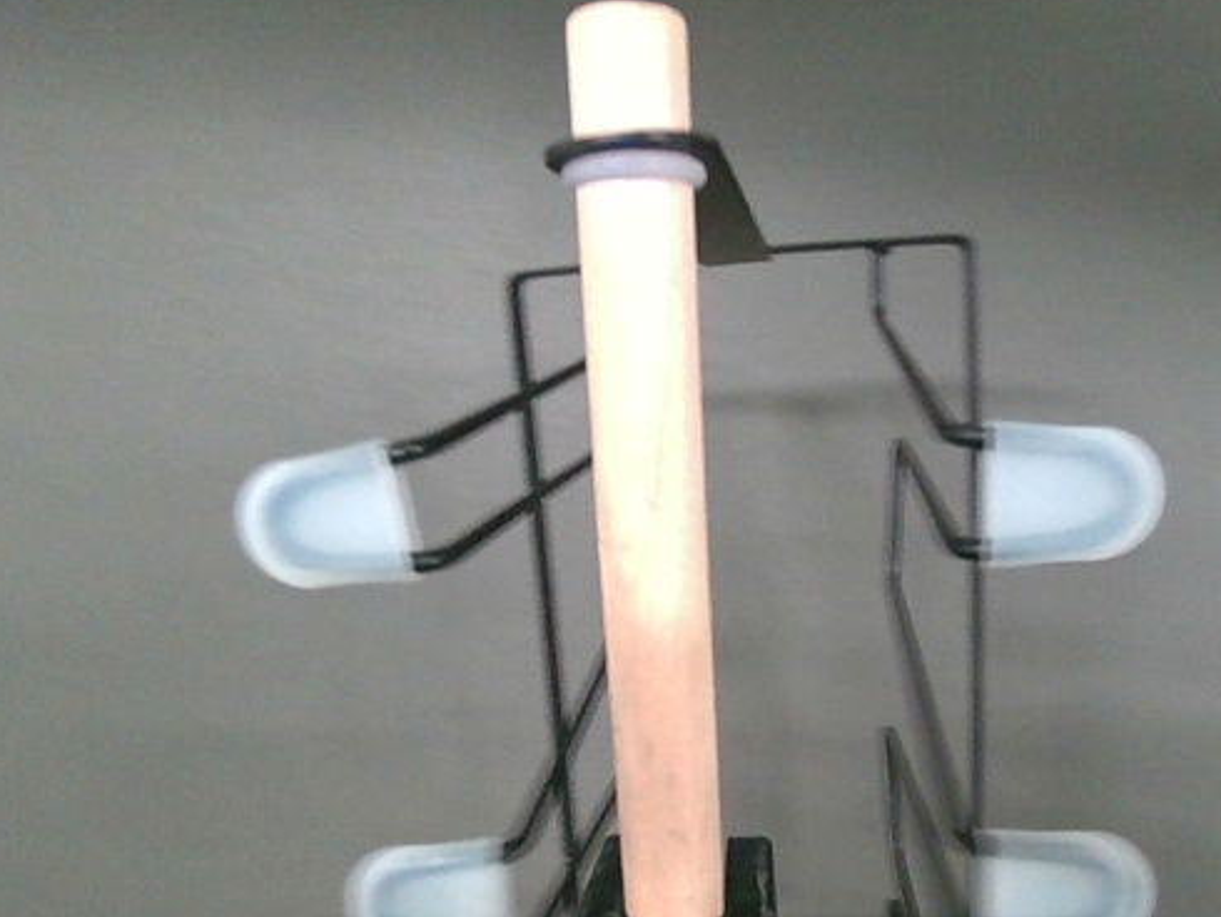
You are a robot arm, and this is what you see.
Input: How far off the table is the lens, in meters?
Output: 0.415 m.
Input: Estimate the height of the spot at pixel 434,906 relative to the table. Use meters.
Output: 0.293 m.
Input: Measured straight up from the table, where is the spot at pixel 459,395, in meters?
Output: 0.000 m.
